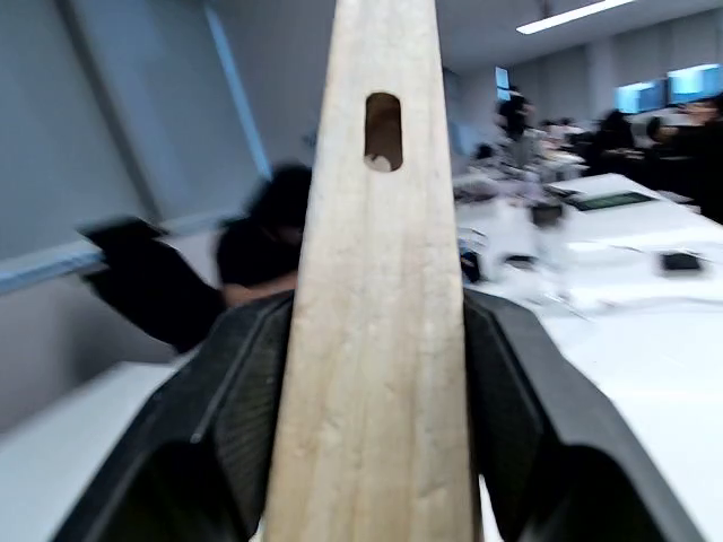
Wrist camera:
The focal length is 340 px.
* **depth to point x=366, y=477 (cm):** 6.5
* **Euclidean distance point x=368, y=195 to point x=371, y=334 (cm):** 3.6
* **depth to point x=371, y=334 (cm):** 7.5
* **Euclidean point x=355, y=25–point x=443, y=255 (cm):** 7.7
* **distance from camera to point x=368, y=195 (cm):** 8.7
* **depth at point x=443, y=255 (cm):** 8.2
